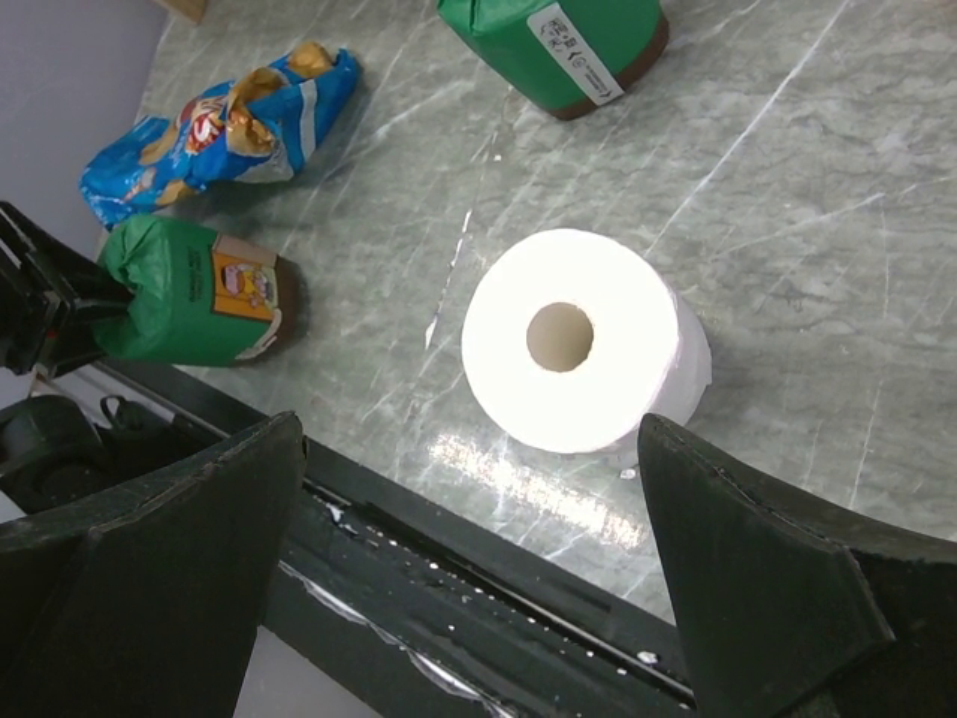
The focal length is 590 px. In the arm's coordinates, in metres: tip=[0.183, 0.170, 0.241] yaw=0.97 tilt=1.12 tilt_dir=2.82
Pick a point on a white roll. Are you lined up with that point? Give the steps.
White roll: at (579, 343)
Where the gripper would land if lowered straight down: (628, 440)
Offset right in the picture ~ -0.024 m
Offset up in the picture ~ 0.047 m
Picture right, in the arm's axes = (cos(yaw), sin(yaw)) = (cos(0.97), sin(0.97)) = (0.565, 0.825)
Picture up, in the arm's axes = (-sin(yaw), cos(yaw)) = (-0.825, 0.565)
Move = offset right * picture right + offset up * picture up = -0.024 * (0.565, 0.825) + 0.047 * (-0.825, 0.565) = (-0.052, 0.007) m
Target = tip + move = (0.183, 0.170) + (-0.052, 0.007) = (0.131, 0.177) m
Distance to move = sqrt((-0.052)**2 + 0.007**2) = 0.052 m
Lined up (within 0.02 m)? 0.052 >= 0.02, so no
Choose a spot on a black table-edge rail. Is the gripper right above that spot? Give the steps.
Black table-edge rail: at (420, 609)
Where the gripper would land if lowered straight down: (628, 440)
Offset right in the picture ~ -0.184 m
Offset up in the picture ~ -0.115 m
Picture right, in the arm's axes = (cos(yaw), sin(yaw)) = (cos(0.97), sin(0.97)) = (0.565, 0.825)
Picture up, in the arm's axes = (-sin(yaw), cos(yaw)) = (-0.825, 0.565)
Move = offset right * picture right + offset up * picture up = -0.184 * (0.565, 0.825) + (-0.115) * (-0.825, 0.565) = (-0.009, -0.217) m
Target = tip + move = (0.183, 0.170) + (-0.009, -0.217) = (0.174, -0.047) m
Distance to move = sqrt((-0.009)**2 + (-0.217)**2) = 0.217 m
Lined up (within 0.02 m)? 0.217 >= 0.02, so no
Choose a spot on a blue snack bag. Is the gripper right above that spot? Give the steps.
Blue snack bag: at (254, 127)
Where the gripper would land if lowered straight down: (628, 440)
Offset right in the picture ~ -0.259 m
Offset up in the picture ~ 0.224 m
Picture right, in the arm's axes = (cos(yaw), sin(yaw)) = (cos(0.97), sin(0.97)) = (0.565, 0.825)
Picture up, in the arm's axes = (-sin(yaw), cos(yaw)) = (-0.825, 0.565)
Move = offset right * picture right + offset up * picture up = -0.259 * (0.565, 0.825) + 0.224 * (-0.825, 0.565) = (-0.331, -0.087) m
Target = tip + move = (0.183, 0.170) + (-0.331, -0.087) = (-0.148, 0.083) m
Distance to move = sqrt((-0.331)**2 + (-0.087)**2) = 0.342 m
Lined up (within 0.02 m)? 0.342 >= 0.02, so no
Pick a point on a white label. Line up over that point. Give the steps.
White label: at (592, 83)
Where the gripper would land if lowered straight down: (628, 440)
Offset right in the picture ~ -0.033 m
Offset up in the picture ~ 0.226 m
Picture right, in the arm's axes = (cos(yaw), sin(yaw)) = (cos(0.97), sin(0.97)) = (0.565, 0.825)
Picture up, in the arm's axes = (-sin(yaw), cos(yaw)) = (-0.825, 0.565)
Move = offset right * picture right + offset up * picture up = -0.033 * (0.565, 0.825) + 0.226 * (-0.825, 0.565) = (-0.205, 0.100) m
Target = tip + move = (0.183, 0.170) + (-0.205, 0.100) = (-0.022, 0.270) m
Distance to move = sqrt((-0.205)**2 + 0.100**2) = 0.228 m
Lined up before moving (within 0.02 m)? 0.228 >= 0.02, so no
